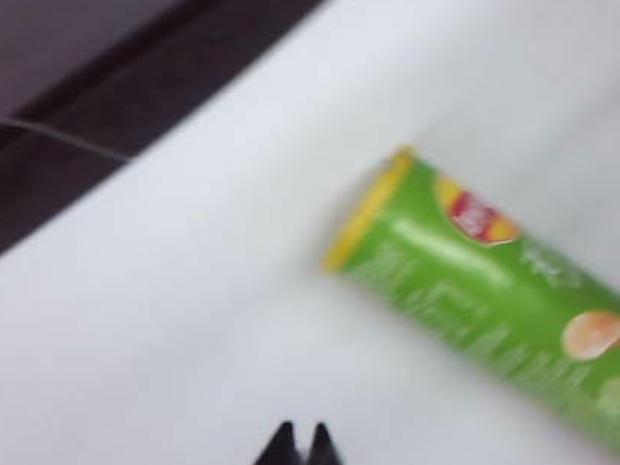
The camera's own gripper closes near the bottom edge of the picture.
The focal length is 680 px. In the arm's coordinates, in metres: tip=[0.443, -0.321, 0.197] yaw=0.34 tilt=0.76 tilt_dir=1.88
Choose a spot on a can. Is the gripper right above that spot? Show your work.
Can: pixel (423, 242)
Going straight down, the gripper lands at: (328, 378)
Error right in the picture ≈ 0.037 m
Error up in the picture ≈ 0.056 m
Picture right, in the arm's axes = (cos(yaw), sin(yaw)) = (cos(0.34), sin(0.34)) = (0.943, 0.333)
Picture up, in the arm's axes = (-sin(yaw), cos(yaw)) = (-0.333, 0.943)
Move = error right * picture right + error up * picture up = 0.037 * (0.943, 0.333) + 0.056 * (-0.333, 0.943) = (0.016, 0.065) m
Goal = tip + move = (0.443, -0.321) + (0.016, 0.065) = (0.459, -0.256) m
Distance to move = sqrt(0.016^2 + 0.065^2) = 0.067 m
Lined up (within 0.02 m)? 0.067 >= 0.02, so no
